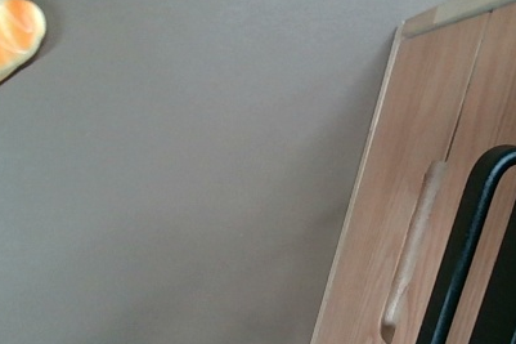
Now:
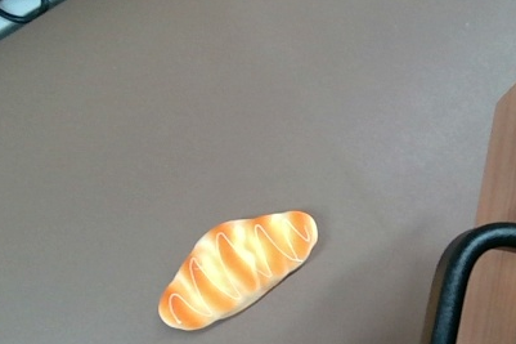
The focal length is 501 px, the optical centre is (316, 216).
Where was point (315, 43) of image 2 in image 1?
out of view
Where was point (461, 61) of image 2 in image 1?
out of view
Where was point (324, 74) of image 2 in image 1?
out of view
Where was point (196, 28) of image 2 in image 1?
out of view
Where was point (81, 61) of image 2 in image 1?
out of view
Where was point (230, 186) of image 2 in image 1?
out of view
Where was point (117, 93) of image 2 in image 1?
out of view
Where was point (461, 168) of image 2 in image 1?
out of view
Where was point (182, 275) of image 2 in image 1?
out of view
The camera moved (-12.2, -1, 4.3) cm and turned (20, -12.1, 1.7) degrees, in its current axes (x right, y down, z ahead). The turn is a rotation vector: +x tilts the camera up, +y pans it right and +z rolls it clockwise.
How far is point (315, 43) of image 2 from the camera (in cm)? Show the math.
Same point in image 1: out of view, so can't triangulate
Depth: about 42.2 cm
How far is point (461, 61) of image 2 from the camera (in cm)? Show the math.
Same point in image 1: out of view, so can't triangulate
Depth: about 41.7 cm
